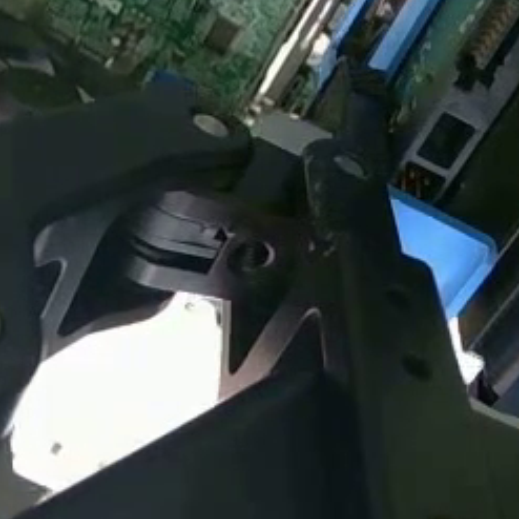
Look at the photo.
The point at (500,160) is 36.0 centimetres above the table.
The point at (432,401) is 41.5 centimetres above the table.
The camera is 47.5 centimetres above the table.
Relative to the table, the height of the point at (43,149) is 39.6 centimetres.
